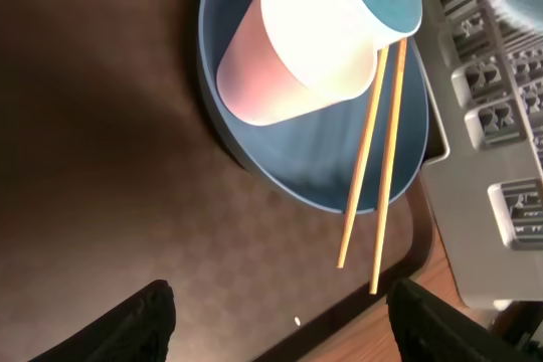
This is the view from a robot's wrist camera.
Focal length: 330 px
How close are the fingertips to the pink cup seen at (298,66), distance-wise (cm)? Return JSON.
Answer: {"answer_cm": 10.6}
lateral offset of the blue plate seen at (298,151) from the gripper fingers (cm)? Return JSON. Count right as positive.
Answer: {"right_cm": 1.5}
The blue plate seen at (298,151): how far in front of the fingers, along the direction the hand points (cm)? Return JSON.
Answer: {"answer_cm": 16.6}
